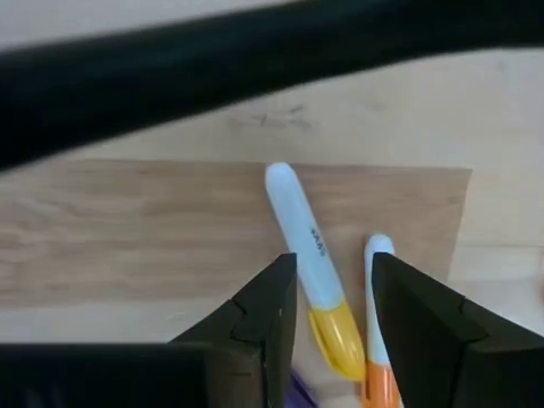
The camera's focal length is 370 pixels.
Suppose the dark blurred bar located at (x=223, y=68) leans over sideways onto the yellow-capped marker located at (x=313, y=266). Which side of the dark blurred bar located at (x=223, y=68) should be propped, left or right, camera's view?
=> right
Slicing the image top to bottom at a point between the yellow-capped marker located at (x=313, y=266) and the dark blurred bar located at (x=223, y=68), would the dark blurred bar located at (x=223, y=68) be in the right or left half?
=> left
